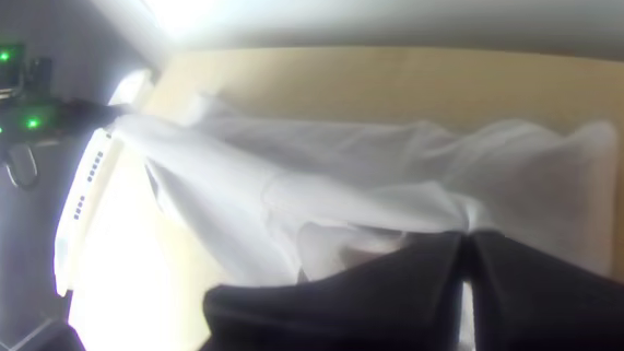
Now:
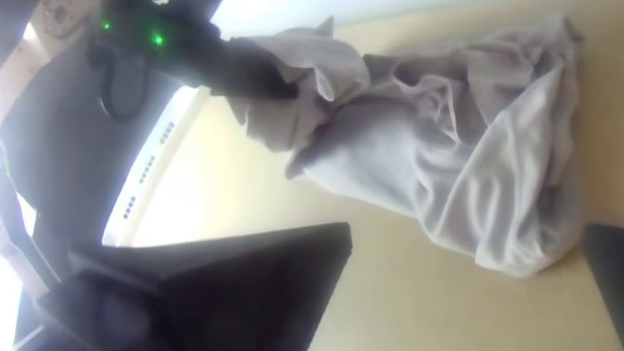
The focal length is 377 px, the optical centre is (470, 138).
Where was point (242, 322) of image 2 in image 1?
on the gripper
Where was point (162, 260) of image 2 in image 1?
on the gripper
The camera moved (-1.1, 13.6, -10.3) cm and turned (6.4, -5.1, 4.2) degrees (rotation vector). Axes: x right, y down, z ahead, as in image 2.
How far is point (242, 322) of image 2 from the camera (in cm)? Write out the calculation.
In image 1: it moves with the camera, so can't triangulate
Depth ≈ 5.6 cm
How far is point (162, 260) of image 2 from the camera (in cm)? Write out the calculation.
In image 1: it moves with the camera, so can't triangulate
Depth ≈ 4.6 cm
